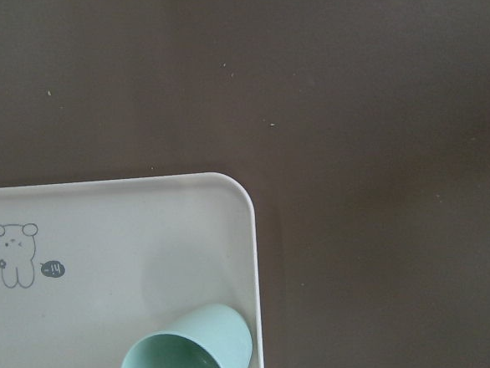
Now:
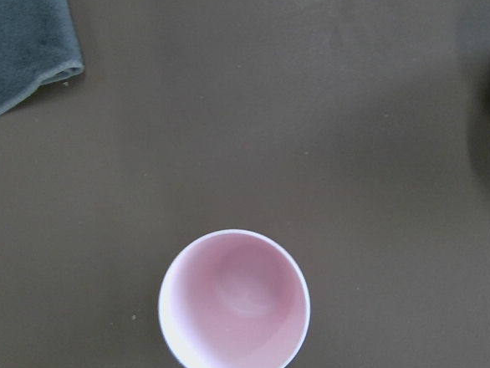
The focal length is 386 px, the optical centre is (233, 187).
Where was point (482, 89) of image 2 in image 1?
out of view
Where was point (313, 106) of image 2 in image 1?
out of view
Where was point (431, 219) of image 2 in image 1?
out of view
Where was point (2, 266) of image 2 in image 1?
[323, 93]
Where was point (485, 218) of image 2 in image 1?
out of view
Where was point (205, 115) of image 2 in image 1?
out of view
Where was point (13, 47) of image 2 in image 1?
out of view
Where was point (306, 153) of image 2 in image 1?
out of view
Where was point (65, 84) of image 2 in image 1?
out of view
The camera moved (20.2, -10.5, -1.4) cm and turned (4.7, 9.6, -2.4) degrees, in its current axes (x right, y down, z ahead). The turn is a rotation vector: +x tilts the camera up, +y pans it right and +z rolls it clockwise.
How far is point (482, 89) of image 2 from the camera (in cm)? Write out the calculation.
Match in image 1: out of view, so can't triangulate
Depth by eye ≈ 25.8 cm
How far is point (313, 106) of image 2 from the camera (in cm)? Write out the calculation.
Match in image 1: out of view, so can't triangulate
Depth by eye ≈ 27.4 cm
